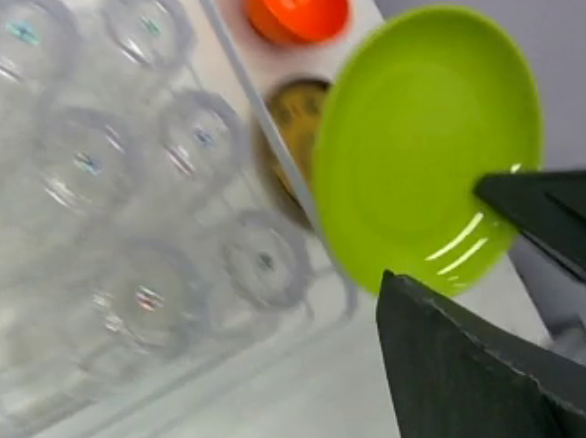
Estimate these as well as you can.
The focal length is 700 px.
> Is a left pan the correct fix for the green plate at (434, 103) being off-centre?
no
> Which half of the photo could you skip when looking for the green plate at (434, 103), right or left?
left
